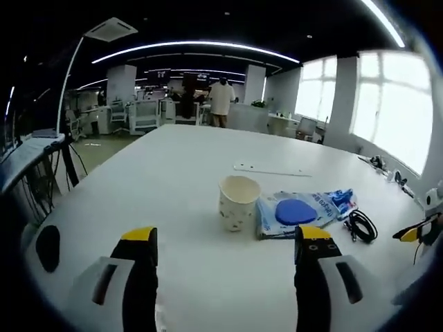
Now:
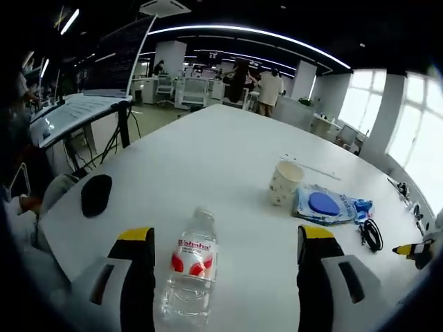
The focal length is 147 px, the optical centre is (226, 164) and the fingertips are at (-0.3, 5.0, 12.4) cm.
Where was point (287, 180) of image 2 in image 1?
[237, 203]
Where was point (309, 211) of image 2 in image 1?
[278, 227]
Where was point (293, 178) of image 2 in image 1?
[245, 199]
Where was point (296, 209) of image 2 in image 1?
[260, 231]
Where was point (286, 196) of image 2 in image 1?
[243, 219]
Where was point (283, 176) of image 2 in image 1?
[230, 200]
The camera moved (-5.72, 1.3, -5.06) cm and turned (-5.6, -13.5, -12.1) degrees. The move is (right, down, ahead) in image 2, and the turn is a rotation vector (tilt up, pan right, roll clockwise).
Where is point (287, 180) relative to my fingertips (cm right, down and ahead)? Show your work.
Same point in image 1: (237, 203)
Lens distortion: too large to triangulate
Depth ≈ 24.1 cm
Right of the camera ≈ 10.8 cm
Down from the camera ≈ 2.8 cm
Offset = (right, down, depth) − fingertips = (10.8, 2.8, 24.1) − (-0.3, 5.0, 12.4) = (11.1, -2.2, 11.7) cm
Would closing now pinch that exact spot? no
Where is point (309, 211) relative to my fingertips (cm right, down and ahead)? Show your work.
Same point in image 1: (278, 227)
Lens distortion: large, but it mostly cancels out here
Corrected for the turn = (278, 227) rotated by (5.6, 13.5, 12.1) degrees = (303, 230)
Disparity in y = 230 − 211 = 19 px
Pixels from centre = 230 − 164 = 66 px
Depth = (focal length × move down − pixels from centre × move ahead) / disparity = (147 × 1.3 − 66 × (-5.06)) / 19 = (191.1 − (-333.96)) / 19 = 525.06 / 19 = 27.6 cm
Right of the camera ≈ 18.4 cm
Down from the camera ≈ 10.4 cm
Offset = (right, down, depth) − fingertips = (18.4, 10.4, 27.6) − (-0.3, 5.0, 12.4) = (18.7, 5.4, 15.2) cm
Would closing now pinch that exact spot? no
